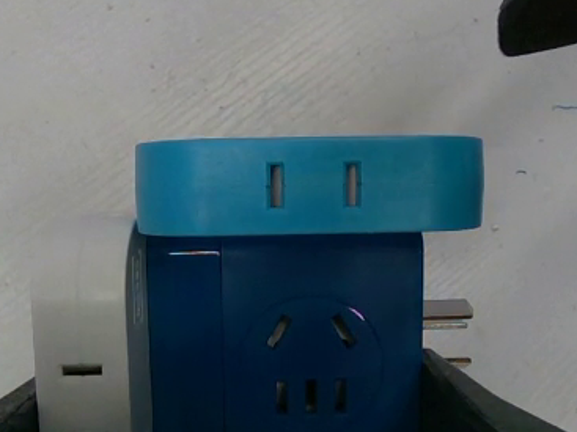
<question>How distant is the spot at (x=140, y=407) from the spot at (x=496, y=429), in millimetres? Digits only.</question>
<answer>65</answer>
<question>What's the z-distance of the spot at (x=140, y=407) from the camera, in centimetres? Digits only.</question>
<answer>11.5</answer>
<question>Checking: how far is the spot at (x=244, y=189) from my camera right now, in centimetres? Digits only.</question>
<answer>10.2</answer>
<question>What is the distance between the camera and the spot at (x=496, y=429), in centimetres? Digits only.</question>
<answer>9.1</answer>
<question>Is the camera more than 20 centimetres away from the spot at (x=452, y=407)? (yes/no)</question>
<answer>No</answer>
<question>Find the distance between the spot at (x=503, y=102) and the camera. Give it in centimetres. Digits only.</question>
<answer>30.1</answer>
